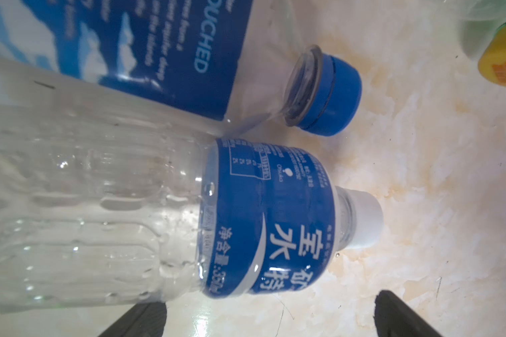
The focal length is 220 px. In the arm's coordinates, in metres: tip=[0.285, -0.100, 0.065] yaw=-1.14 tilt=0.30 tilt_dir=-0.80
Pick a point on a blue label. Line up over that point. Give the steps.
Blue label: at (151, 42)
Spot straight below the gripper: (240, 229)
Offset right in the picture ≈ -0.029 m
Offset up in the picture ≈ 0.090 m
Picture right, in the arm's axes = (cos(yaw), sin(yaw)) = (cos(-1.14), sin(-1.14)) = (0.418, -0.909)
Picture up, in the arm's axes = (-sin(yaw), cos(yaw)) = (0.909, 0.418)
Move = offset right * picture right + offset up * picture up = -0.029 * (0.418, -0.909) + 0.090 * (0.909, 0.418) = (0.070, 0.064) m
Target = tip + move = (0.285, -0.100) + (0.070, 0.064) = (0.355, -0.036) m
Length of the move = sqrt(0.070^2 + 0.064^2) = 0.095 m
Lined up before moving (within 0.02 m)? 0.095 >= 0.02, so no
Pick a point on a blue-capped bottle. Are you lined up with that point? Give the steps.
Blue-capped bottle: at (201, 58)
Spot straight below the gripper: (240, 229)
Offset right in the picture ≈ -0.018 m
Offset up in the picture ≈ 0.088 m
Picture right, in the arm's axes = (cos(yaw), sin(yaw)) = (cos(-1.14), sin(-1.14)) = (0.418, -0.909)
Picture up, in the arm's axes = (-sin(yaw), cos(yaw)) = (0.909, 0.418)
Move = offset right * picture right + offset up * picture up = -0.018 * (0.418, -0.909) + 0.088 * (0.909, 0.418) = (0.072, 0.053) m
Target = tip + move = (0.285, -0.100) + (0.072, 0.053) = (0.357, -0.047) m
Length of the move = sqrt(0.072^2 + 0.053^2) = 0.089 m
Lined up (within 0.02 m)? 0.089 >= 0.02, so no
